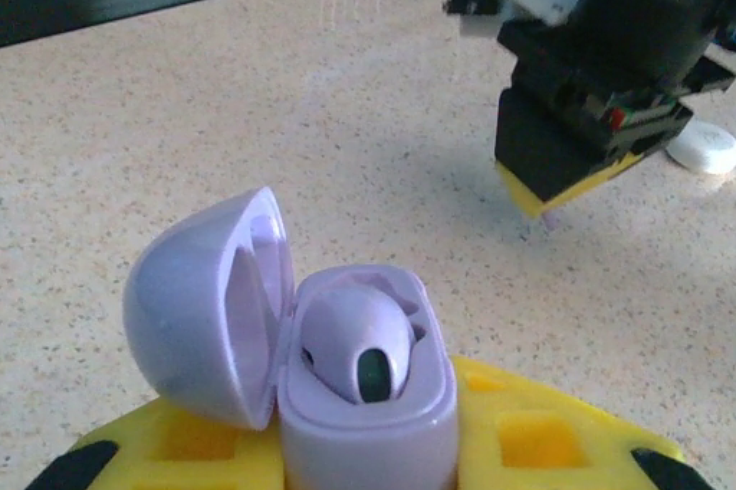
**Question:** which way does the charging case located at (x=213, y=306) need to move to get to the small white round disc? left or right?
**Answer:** right

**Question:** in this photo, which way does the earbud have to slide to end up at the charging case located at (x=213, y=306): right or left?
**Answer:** left

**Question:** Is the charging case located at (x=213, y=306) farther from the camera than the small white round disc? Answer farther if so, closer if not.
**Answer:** closer

